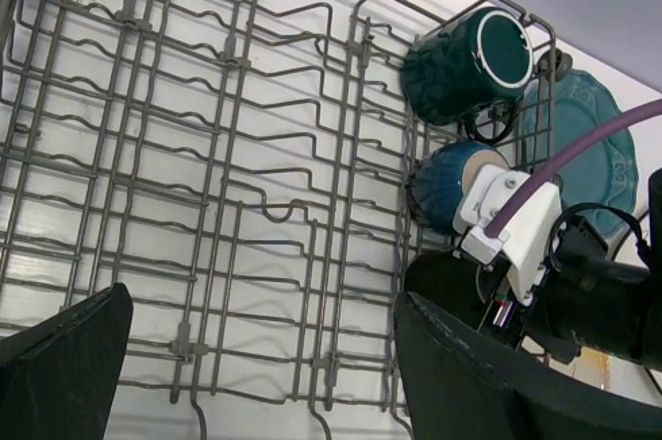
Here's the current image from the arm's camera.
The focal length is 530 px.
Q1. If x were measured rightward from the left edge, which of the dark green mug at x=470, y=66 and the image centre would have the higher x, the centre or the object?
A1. the object

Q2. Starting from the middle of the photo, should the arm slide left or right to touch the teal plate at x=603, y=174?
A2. right

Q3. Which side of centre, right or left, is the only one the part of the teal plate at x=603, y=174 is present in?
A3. right

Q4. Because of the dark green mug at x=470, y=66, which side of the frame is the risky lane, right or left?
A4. right

